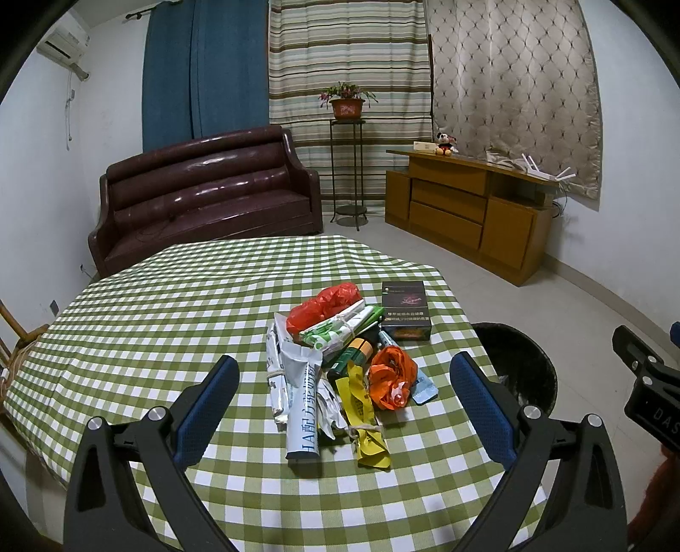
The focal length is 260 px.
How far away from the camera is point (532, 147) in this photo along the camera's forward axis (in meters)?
1.208

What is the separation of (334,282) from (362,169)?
207.8 cm

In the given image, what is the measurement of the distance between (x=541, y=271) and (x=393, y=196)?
1.308 m

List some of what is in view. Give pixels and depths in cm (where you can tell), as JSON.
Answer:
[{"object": "plant stand", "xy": [355, 170]}, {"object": "black carton", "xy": [406, 312], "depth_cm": 26.7}, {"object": "wooden cabinet", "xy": [468, 212], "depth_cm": 146.2}, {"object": "brown sofa", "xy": [204, 191], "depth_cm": 179.0}, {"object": "bin", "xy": [517, 370], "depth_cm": 36.8}, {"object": "green checked tablecloth", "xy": [170, 306], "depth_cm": 33.4}]

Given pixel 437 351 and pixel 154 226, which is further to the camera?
pixel 154 226

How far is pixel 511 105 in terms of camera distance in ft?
3.915

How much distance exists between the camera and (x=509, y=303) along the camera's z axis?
1.186 m

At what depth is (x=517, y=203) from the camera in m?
1.155

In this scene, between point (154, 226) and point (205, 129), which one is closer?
point (154, 226)

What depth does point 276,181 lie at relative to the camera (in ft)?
6.812

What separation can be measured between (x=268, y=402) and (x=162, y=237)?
5.441ft

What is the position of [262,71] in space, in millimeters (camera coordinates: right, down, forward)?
(-757, -2014, 1756)

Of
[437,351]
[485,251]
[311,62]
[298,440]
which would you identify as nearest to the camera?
[298,440]

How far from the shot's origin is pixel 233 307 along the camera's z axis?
33.1cm

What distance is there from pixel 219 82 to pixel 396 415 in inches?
105.30

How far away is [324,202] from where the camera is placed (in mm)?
2298

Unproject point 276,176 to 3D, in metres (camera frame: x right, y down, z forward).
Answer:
(-0.577, -0.946, 2.075)

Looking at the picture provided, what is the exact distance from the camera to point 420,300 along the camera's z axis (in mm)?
276
